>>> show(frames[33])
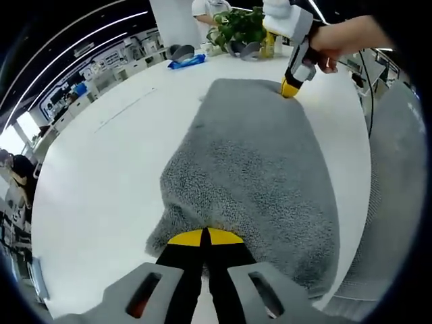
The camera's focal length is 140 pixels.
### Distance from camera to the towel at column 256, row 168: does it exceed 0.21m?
No

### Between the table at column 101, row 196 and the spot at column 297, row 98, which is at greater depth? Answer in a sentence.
The spot at column 297, row 98 is more distant.

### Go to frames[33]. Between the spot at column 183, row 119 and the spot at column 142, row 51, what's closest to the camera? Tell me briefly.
Looks like the spot at column 183, row 119.

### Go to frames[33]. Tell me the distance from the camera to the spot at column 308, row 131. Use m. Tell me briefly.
About 0.163m from the camera.

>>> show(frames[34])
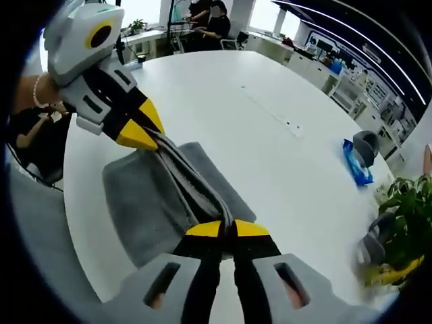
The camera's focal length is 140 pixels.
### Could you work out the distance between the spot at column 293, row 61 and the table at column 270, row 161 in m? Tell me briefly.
Around 2.657m.

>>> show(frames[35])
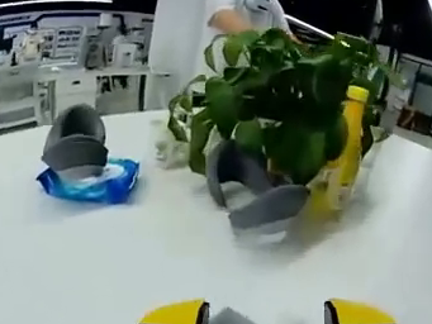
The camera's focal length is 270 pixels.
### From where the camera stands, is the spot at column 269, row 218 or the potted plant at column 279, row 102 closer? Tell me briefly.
The spot at column 269, row 218, it seems.

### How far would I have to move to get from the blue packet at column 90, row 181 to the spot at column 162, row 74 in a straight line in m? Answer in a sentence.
I get 2.667m.

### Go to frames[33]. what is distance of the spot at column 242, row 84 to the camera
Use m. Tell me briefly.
Estimated at 0.246m.

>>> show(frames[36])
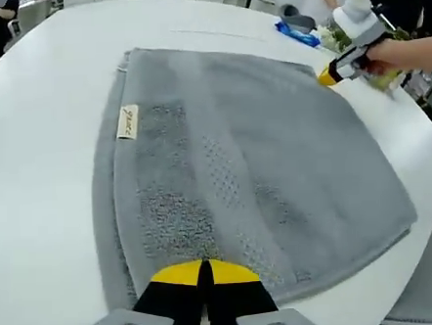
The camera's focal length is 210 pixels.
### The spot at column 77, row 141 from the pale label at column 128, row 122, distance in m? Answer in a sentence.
I get 0.051m.

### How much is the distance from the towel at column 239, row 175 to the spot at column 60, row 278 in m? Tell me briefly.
About 0.150m.

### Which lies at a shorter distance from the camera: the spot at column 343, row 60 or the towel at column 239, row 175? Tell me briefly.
the towel at column 239, row 175

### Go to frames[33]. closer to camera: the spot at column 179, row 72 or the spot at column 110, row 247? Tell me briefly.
the spot at column 110, row 247

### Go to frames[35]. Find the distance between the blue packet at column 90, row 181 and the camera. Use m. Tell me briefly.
Somewhere near 0.372m.

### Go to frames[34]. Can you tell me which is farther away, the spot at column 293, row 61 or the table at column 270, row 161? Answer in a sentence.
The spot at column 293, row 61 is deeper.

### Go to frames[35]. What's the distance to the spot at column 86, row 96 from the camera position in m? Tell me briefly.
About 2.232m.

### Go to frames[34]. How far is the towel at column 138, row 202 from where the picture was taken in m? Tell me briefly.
0.181m or so.

